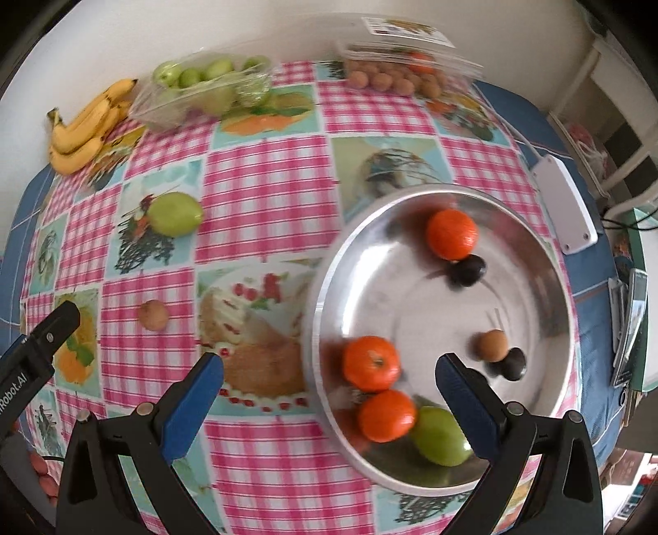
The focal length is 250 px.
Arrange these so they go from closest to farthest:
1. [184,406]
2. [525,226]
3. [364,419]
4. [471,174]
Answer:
[184,406]
[364,419]
[525,226]
[471,174]

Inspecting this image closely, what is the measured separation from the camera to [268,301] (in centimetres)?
18.4

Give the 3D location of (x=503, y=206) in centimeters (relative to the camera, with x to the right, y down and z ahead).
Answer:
(15.1, -6.5, 17.1)

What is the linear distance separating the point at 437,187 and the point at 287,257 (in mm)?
130

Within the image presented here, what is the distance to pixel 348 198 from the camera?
0.206 metres

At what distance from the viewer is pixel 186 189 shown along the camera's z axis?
210mm

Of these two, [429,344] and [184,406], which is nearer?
[184,406]

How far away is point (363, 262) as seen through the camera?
0.181 meters

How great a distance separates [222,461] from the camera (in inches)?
5.90

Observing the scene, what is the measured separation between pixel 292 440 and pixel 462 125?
37.2 cm

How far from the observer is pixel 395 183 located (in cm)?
21.1

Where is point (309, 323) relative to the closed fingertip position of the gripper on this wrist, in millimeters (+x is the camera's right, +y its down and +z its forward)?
(-12, -12, 19)

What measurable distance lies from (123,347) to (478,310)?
0.317 m

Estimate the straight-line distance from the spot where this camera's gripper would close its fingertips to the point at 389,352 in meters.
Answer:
0.043

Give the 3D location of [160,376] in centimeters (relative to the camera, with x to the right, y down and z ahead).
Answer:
(-14.0, 7.8, 16.7)

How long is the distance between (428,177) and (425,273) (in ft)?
0.321

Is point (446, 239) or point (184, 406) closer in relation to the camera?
point (184, 406)

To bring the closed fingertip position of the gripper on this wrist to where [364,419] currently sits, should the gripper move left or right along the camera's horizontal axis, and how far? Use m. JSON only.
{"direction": "right", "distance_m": 0.022}

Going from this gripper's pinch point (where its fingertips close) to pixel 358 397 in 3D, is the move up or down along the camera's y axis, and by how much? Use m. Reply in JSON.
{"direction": "down", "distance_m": 0.042}

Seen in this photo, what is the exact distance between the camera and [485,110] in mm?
256

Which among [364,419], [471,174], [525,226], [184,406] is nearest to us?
[184,406]

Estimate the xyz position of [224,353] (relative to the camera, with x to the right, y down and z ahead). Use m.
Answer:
(-0.078, 0.054, 0.174)

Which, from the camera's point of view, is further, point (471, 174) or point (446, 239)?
point (471, 174)

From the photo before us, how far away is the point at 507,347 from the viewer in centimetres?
15.4

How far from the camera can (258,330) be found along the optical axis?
0.179 m

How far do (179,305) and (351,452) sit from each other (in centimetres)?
16.9

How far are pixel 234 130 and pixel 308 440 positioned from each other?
30.4 centimetres
